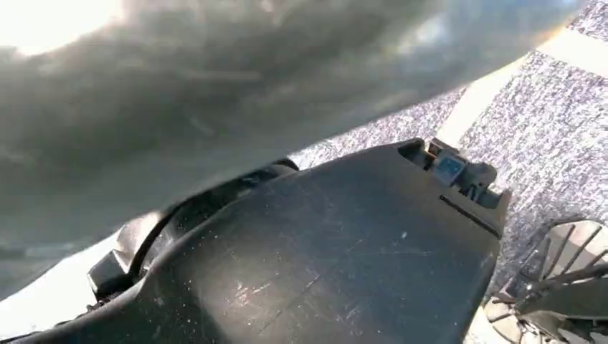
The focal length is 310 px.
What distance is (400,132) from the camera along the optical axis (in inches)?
26.21

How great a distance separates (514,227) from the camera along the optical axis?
563 mm

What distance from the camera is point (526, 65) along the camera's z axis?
54.2 cm

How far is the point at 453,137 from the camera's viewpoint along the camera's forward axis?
24.25 inches

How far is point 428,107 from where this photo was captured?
63.4 cm

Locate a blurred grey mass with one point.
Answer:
(216, 86)
